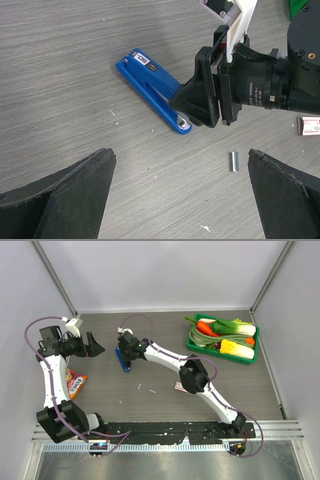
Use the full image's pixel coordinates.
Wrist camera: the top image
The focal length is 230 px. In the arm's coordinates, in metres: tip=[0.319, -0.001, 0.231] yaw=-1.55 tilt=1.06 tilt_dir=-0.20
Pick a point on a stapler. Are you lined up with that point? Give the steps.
Stapler: pixel (150, 88)
Spot straight below the gripper: (127, 155)
Offset right in the image ~ 0.026 m
Offset up in the image ~ 0.098 m
Image right, in the arm's axes = (cos(yaw), sin(yaw)) = (cos(-1.55), sin(-1.55)) = (0.021, -1.000)
Image up, in the arm's axes = (-sin(yaw), cos(yaw)) = (1.000, 0.021)
Move = offset right * image right + offset up * image up = 0.026 * (0.021, -1.000) + 0.098 * (1.000, 0.021) = (0.099, -0.024) m
Goal = tip + move = (0.319, -0.001) + (0.099, -0.024) = (0.418, -0.025) m
Length of the move = sqrt(0.099**2 + (-0.024)**2) = 0.102 m
Lined up (within 0.02 m)? 0.102 >= 0.02, so no
